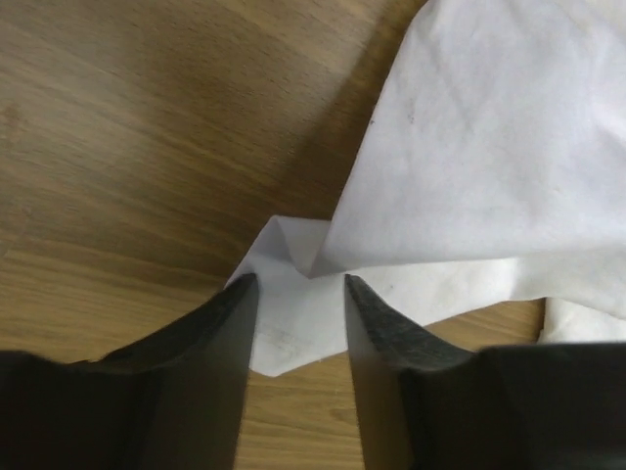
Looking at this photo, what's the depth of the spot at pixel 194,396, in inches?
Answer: Approximately 2.8 inches.
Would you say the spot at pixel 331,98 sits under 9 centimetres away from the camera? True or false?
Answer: false
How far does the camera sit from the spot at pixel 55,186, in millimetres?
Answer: It's roughly 116 millimetres from the lens.
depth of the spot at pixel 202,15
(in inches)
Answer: Close to 4.1 inches.
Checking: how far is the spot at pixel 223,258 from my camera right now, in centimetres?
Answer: 14.4 centimetres.
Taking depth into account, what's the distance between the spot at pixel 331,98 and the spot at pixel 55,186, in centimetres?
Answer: Best guess: 9.0 centimetres.
